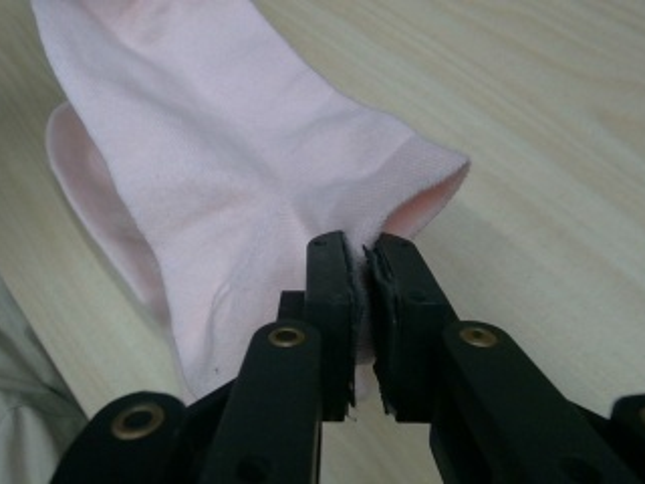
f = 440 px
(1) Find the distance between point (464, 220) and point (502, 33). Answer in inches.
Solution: 4.0 in.
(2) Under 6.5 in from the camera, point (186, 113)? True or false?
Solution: True.
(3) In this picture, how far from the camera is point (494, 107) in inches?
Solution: 7.8 in.
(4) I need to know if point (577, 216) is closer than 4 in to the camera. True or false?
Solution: False.
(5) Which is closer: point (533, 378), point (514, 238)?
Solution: Point (533, 378).
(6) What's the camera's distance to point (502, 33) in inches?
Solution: 8.4 in.
